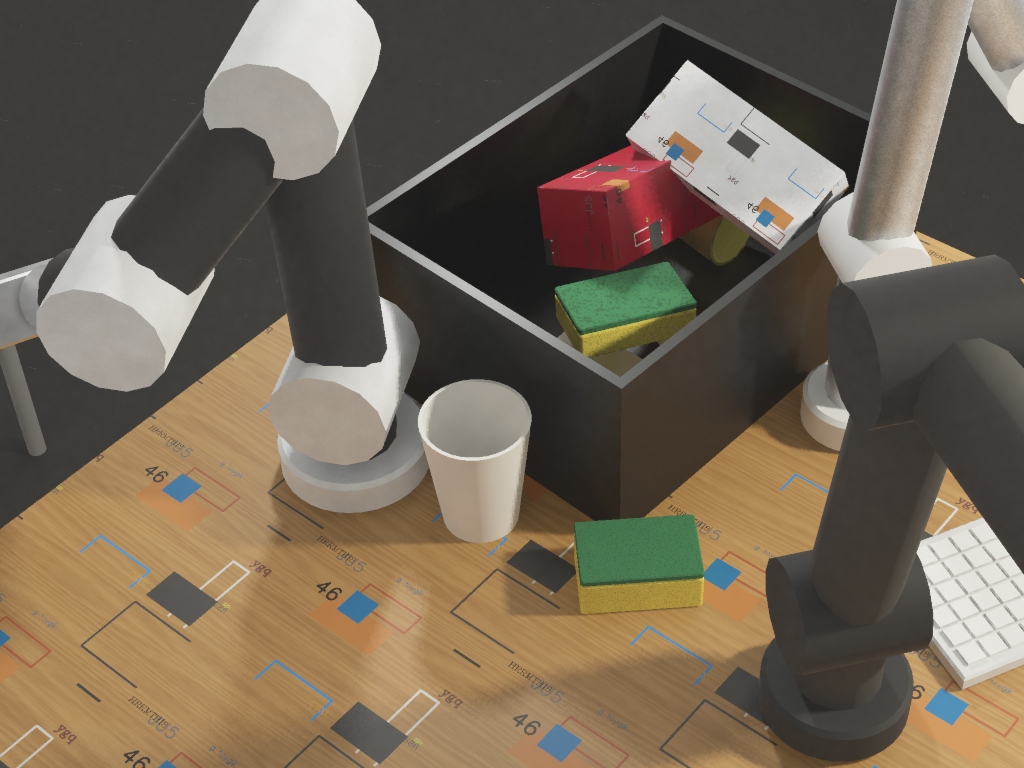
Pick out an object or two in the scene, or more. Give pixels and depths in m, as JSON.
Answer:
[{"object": "sponge", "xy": [638, 564], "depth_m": 1.420}, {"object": "box", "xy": [616, 211], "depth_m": 1.513}]

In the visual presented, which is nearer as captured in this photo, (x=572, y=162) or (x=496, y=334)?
(x=496, y=334)

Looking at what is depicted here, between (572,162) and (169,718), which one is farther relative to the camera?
(572,162)

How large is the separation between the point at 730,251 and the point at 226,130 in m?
0.61

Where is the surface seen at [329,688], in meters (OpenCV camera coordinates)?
(-0.138, 0.231, 1.396)

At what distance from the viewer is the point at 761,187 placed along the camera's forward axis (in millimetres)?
1542

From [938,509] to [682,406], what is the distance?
0.762 ft

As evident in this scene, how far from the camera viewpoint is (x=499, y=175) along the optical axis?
5.381ft

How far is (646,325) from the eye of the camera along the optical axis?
58.18 inches

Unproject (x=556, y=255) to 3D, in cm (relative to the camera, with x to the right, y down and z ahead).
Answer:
(3.8, -10.8, 155.4)

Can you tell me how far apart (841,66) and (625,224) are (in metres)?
2.13

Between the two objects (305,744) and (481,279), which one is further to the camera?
(481,279)

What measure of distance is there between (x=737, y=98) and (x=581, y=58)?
2.06m

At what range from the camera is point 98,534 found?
1515mm

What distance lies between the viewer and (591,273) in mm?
1721

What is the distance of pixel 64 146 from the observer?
343.8 cm

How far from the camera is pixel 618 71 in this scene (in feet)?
5.58

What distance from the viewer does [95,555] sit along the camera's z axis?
1499mm
